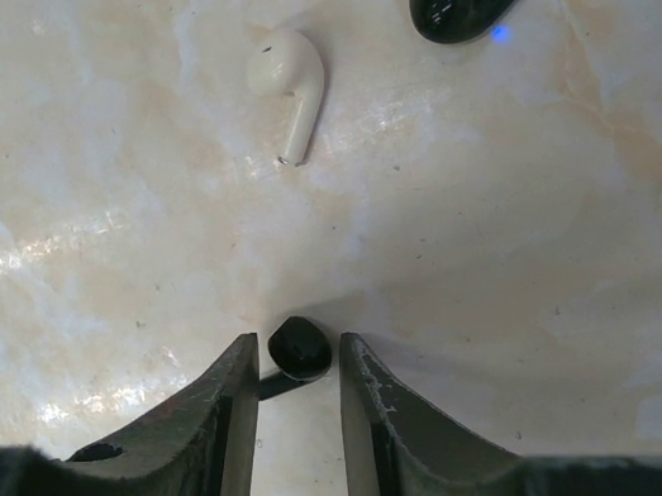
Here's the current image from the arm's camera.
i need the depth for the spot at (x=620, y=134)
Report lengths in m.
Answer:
0.120 metres
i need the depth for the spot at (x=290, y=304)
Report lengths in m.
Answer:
0.153 metres
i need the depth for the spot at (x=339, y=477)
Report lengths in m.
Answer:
0.162 metres
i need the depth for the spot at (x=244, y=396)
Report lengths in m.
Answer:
0.102 metres
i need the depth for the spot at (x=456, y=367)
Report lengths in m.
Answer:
0.143 metres
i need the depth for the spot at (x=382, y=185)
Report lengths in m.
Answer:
0.137 metres
